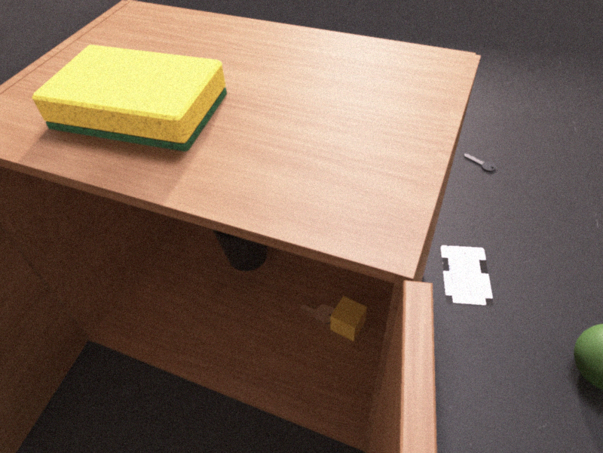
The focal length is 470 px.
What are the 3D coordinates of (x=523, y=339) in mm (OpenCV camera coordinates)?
(247, 126, 528)

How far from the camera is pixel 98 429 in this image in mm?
482

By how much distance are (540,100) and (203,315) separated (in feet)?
2.204

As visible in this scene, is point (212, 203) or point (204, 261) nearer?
point (212, 203)

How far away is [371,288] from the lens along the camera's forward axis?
0.571 meters

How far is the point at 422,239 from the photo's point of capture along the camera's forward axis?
252 millimetres

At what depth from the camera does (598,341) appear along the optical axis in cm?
46.1

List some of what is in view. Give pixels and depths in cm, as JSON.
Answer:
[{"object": "key", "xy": [484, 165], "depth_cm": 71.2}, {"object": "card", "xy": [466, 275], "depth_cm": 58.6}, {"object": "block", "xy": [348, 318], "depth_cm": 51.1}, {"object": "sponge", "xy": [133, 97], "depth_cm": 30.5}]

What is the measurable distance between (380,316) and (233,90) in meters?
0.313

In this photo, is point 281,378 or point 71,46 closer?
point 71,46

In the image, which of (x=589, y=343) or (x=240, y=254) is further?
(x=240, y=254)

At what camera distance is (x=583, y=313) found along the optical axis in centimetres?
54.6

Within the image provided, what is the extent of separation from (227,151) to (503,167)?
53.9 cm

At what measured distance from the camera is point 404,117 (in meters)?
0.324

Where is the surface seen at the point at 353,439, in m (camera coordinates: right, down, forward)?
(0.051, 0.205, 0.458)

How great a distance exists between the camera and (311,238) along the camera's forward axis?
0.256 metres

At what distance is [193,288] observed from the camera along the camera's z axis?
58.1 centimetres

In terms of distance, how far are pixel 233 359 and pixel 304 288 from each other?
120 mm
